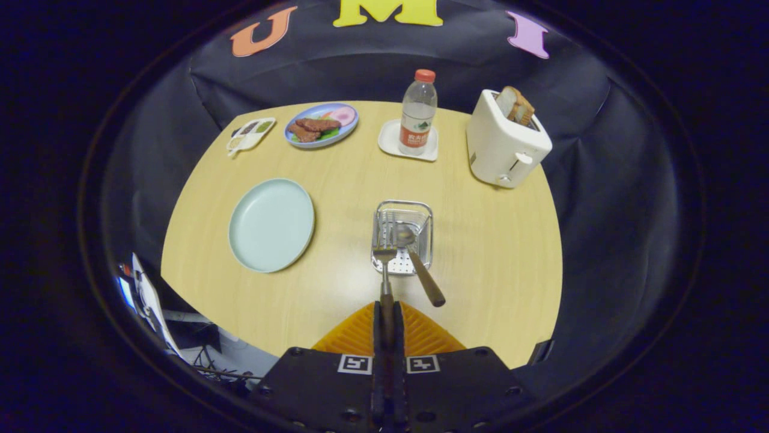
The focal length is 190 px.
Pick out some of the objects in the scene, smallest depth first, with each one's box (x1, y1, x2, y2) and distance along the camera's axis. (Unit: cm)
- bread slice: [495, 86, 535, 126], 24.1 cm
- plastic water bottle: [399, 69, 437, 155], 25.5 cm
- white toaster: [466, 90, 552, 188], 27.4 cm
- light green plate: [229, 179, 314, 273], 33.9 cm
- brown cooked meat: [288, 124, 321, 143], 40.6 cm
- brown cooked meat: [296, 118, 341, 132], 40.8 cm
- white square plate: [378, 119, 439, 161], 42.7 cm
- blue oval plate: [284, 103, 359, 149], 46.5 cm

